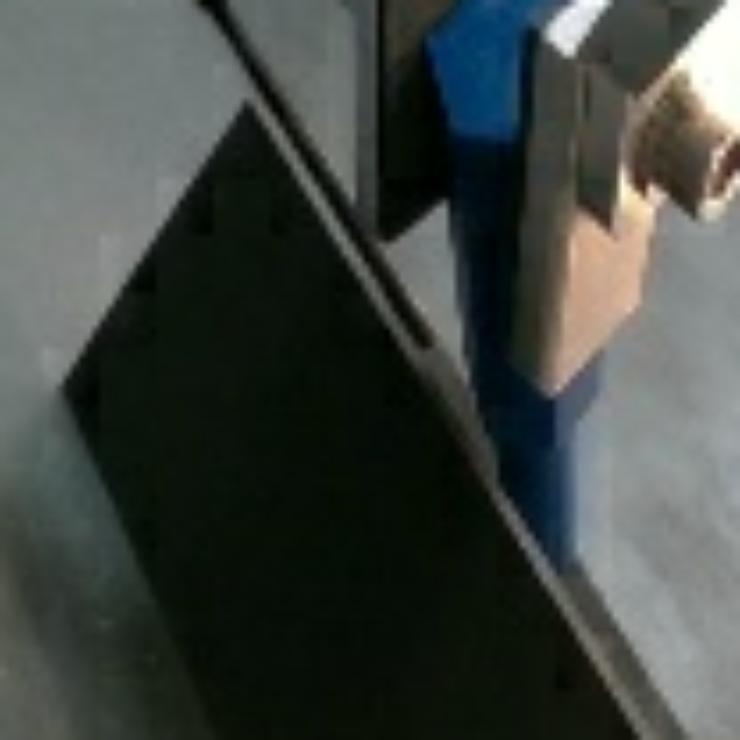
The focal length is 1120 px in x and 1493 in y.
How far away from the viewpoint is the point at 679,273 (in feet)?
1.507

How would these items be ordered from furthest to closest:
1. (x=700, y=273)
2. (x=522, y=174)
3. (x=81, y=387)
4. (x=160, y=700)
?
(x=700, y=273), (x=81, y=387), (x=160, y=700), (x=522, y=174)

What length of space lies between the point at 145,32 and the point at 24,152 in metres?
0.169

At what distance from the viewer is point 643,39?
0.108 meters

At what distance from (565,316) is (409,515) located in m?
0.035

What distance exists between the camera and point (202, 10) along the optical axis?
513mm

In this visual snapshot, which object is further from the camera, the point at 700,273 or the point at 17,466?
the point at 700,273

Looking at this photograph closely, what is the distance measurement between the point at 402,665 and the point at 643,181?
59 mm

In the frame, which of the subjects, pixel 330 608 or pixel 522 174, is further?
pixel 330 608

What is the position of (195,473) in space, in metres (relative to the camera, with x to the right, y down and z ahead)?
(-0.026, 0.012, 0.170)

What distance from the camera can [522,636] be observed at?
0.452 feet

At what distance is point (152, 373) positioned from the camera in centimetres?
17.8

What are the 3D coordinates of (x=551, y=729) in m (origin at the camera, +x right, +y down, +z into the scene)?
(0.022, 0.033, 0.134)

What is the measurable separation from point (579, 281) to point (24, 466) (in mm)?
85

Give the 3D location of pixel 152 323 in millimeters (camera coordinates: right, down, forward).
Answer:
(-34, -5, 180)

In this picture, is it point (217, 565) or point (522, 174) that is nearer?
point (522, 174)

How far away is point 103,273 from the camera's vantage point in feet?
0.766

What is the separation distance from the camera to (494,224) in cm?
13.9

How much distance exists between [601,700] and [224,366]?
0.071m

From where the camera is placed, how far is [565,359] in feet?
0.424

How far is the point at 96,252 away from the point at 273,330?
0.083 m

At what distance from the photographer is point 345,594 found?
153 millimetres

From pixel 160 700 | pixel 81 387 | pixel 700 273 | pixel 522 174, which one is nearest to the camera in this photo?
pixel 522 174
